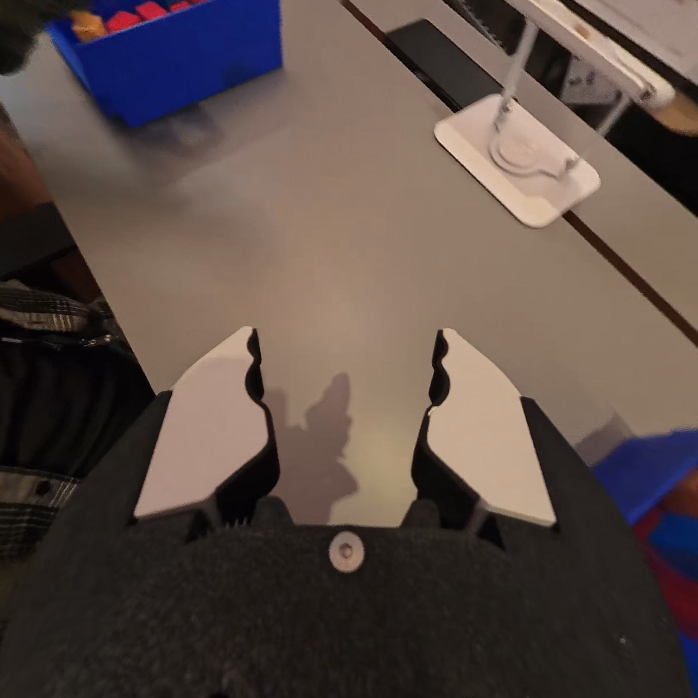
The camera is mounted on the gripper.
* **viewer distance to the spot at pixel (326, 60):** 50 cm
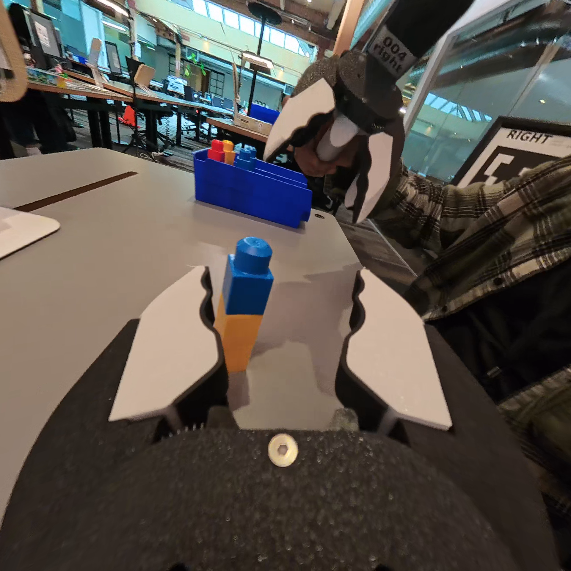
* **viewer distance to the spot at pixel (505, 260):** 35 cm
